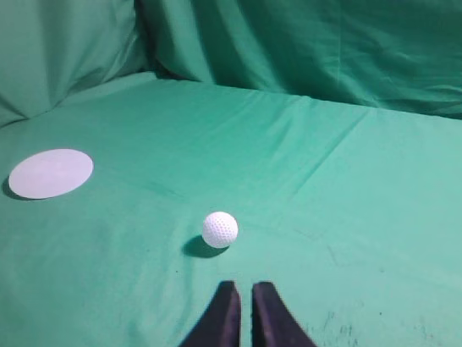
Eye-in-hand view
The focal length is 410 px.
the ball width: 4 centimetres.
